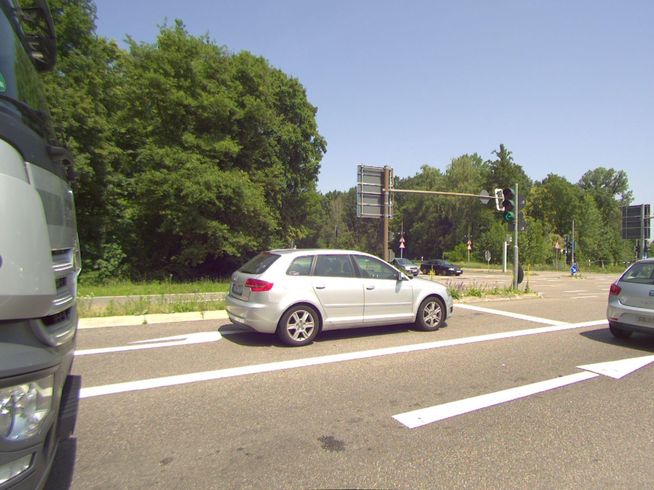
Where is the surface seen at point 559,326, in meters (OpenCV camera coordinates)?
(4.43, 1.49, 7.37)

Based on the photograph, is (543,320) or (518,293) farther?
(518,293)

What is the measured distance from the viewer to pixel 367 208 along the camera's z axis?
76.6 ft

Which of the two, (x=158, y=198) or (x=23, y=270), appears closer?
(x=23, y=270)

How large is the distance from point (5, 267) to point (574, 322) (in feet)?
29.1

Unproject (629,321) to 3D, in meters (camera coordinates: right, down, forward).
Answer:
(4.65, 1.13, 5.89)

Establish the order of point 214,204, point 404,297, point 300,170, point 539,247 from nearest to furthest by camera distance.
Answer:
point 404,297
point 214,204
point 300,170
point 539,247

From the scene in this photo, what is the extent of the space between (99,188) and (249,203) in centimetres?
753

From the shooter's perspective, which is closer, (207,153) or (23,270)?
(23,270)

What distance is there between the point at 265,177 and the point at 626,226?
34788 mm

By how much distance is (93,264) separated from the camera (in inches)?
842

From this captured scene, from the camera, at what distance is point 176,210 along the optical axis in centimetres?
2101

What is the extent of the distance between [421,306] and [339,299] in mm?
1651

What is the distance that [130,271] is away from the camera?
2360 cm

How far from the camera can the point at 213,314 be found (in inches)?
317

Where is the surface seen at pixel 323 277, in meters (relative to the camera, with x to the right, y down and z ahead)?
(-0.06, 0.48, 6.19)

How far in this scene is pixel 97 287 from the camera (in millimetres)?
19165

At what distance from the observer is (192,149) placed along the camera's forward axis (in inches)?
877

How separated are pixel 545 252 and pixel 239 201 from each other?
63.0 metres

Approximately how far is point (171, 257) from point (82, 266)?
5238 mm

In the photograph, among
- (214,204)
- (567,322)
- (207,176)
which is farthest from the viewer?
(214,204)

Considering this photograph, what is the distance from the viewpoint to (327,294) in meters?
6.19

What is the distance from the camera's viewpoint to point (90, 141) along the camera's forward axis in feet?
64.4
